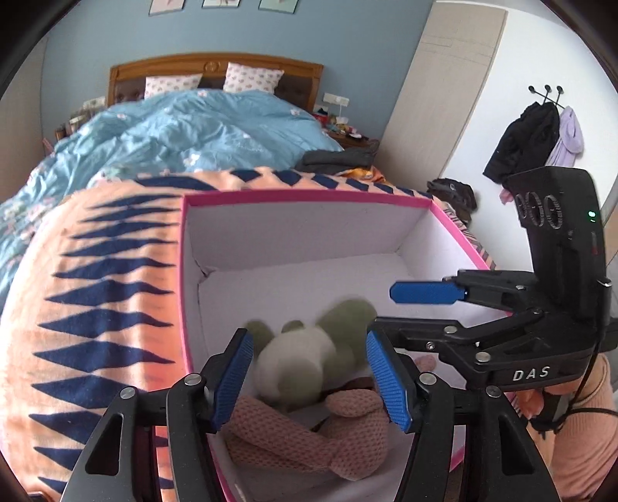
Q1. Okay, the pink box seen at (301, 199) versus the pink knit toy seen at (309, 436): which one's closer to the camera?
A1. pink knit toy

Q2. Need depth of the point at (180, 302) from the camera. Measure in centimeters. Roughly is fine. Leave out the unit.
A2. 11

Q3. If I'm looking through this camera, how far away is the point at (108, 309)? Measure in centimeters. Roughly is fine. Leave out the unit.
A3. 18

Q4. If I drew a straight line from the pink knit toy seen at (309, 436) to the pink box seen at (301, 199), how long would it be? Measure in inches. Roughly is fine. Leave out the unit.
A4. 7

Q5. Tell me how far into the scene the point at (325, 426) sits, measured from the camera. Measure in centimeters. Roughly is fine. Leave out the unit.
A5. 14

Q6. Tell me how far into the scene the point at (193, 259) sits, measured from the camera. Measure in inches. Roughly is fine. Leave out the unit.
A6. 8

